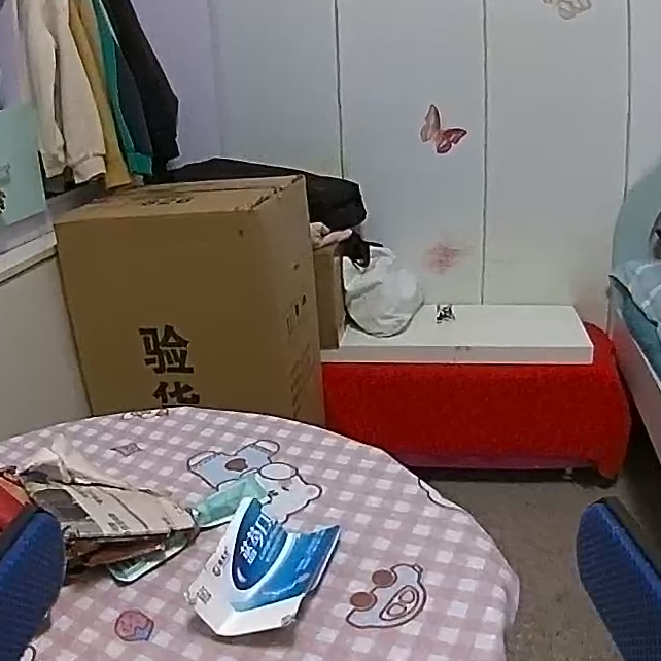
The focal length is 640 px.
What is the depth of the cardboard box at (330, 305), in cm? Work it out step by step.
Actual size ≈ 24.5 cm
Edges: (326, 247), (333, 348)
Apparent size = √((333 − 326)² + (348 − 247)²) = 101 px
Distance from the camera = focal length × actual size ÷ apparent size = 640 × 24.5 ÷ 101 = 155.2 cm
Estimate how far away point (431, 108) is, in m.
1.62
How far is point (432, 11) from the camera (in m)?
1.52
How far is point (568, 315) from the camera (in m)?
1.66
